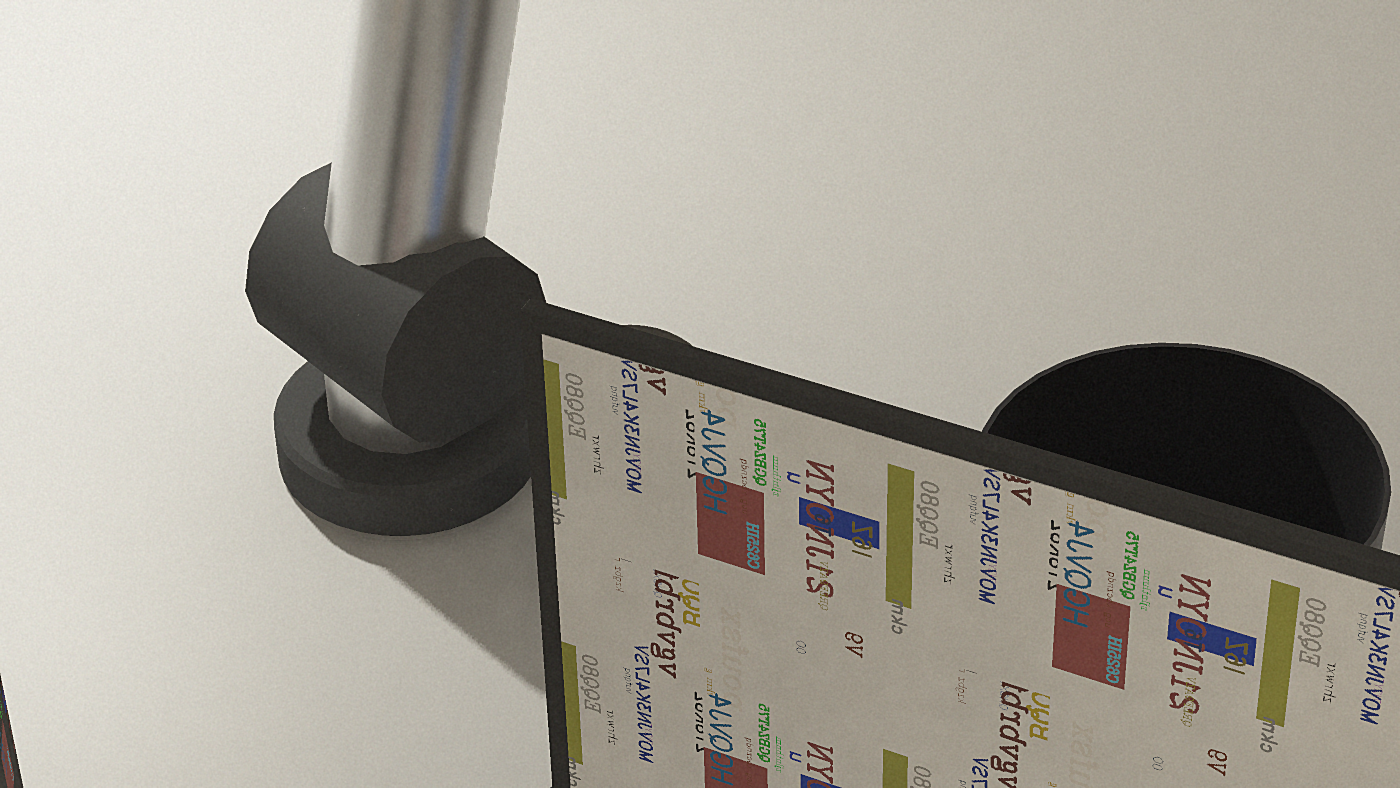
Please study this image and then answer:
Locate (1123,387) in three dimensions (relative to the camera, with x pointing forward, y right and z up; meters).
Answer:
(1.799, 0.215, 0.003)

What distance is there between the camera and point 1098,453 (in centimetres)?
182.2

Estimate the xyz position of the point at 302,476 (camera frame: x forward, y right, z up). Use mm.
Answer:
(1858, -208, -43)

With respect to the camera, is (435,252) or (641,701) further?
(435,252)

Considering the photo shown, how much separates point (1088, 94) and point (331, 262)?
566 mm

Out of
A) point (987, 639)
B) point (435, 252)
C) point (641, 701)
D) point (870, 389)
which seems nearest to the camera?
point (987, 639)

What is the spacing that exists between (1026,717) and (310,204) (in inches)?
25.76

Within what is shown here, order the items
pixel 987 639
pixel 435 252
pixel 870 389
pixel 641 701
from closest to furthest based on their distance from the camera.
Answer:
pixel 987 639 → pixel 641 701 → pixel 435 252 → pixel 870 389

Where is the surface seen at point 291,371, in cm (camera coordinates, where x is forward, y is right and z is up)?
(196.8, -22.7, 1.3)

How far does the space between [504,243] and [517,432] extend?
0.709ft

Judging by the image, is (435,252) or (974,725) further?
(435,252)

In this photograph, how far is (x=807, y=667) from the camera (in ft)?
4.387

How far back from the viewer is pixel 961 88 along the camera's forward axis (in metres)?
2.167

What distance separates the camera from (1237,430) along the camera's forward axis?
180.6cm

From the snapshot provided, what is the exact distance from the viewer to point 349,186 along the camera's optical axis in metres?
1.780

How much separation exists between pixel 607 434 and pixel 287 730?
1.618ft

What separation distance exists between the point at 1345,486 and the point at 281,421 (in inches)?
21.91

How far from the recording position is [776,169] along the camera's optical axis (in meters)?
2.105

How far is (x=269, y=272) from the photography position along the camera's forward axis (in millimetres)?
1829

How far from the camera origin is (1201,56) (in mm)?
2188

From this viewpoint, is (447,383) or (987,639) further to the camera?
(447,383)

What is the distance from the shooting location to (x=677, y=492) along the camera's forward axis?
1.313m

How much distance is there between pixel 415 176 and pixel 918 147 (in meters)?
0.451
